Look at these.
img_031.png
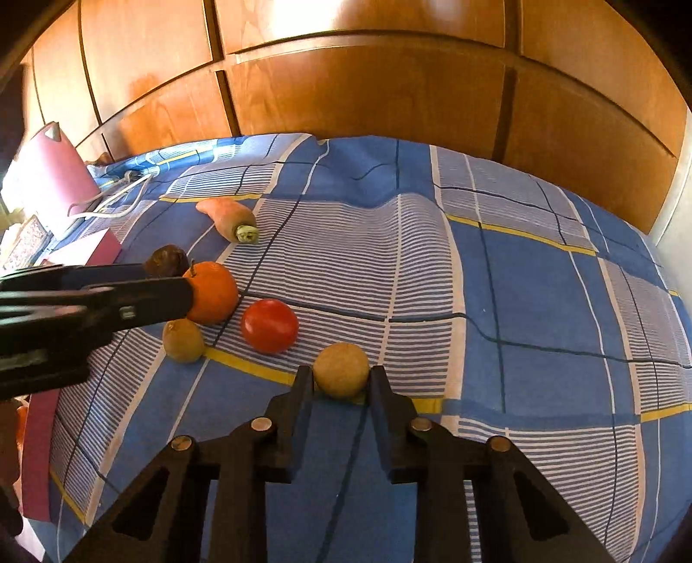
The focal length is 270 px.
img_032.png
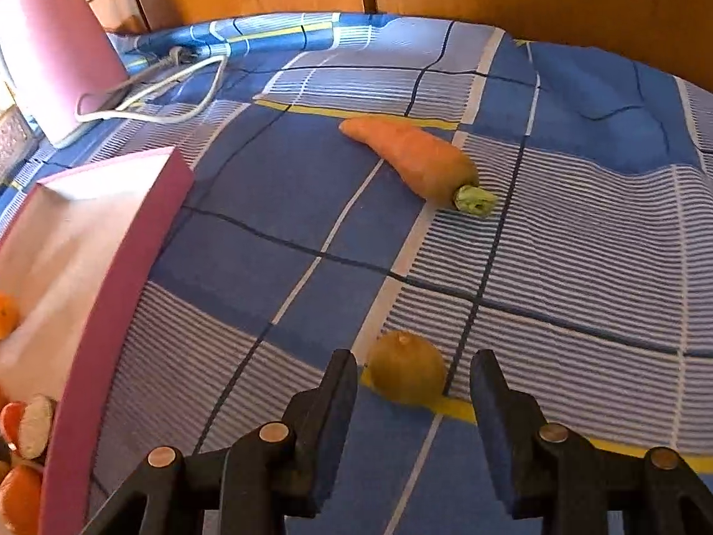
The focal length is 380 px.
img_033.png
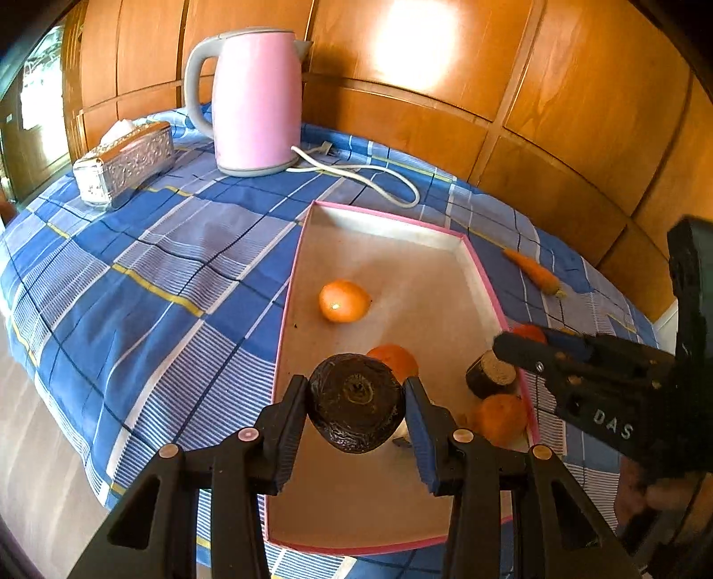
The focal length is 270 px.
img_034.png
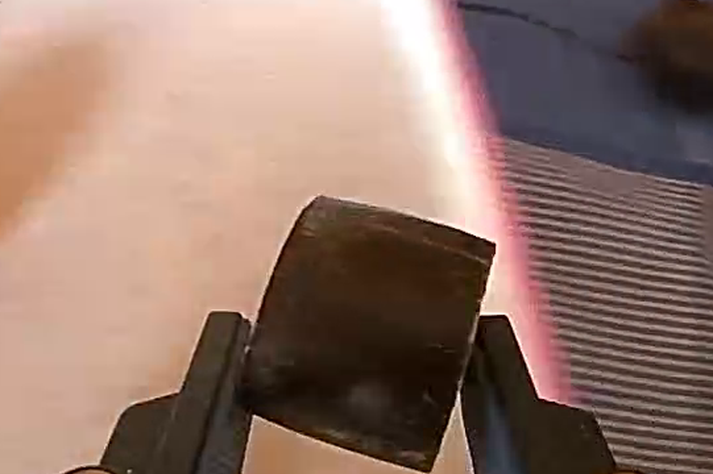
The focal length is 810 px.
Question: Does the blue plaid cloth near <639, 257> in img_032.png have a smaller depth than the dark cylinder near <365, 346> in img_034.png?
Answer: No

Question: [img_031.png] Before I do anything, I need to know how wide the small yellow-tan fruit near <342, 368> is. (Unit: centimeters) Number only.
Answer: 2.5

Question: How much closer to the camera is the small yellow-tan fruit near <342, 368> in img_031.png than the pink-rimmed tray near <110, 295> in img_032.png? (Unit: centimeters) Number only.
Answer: 2.9

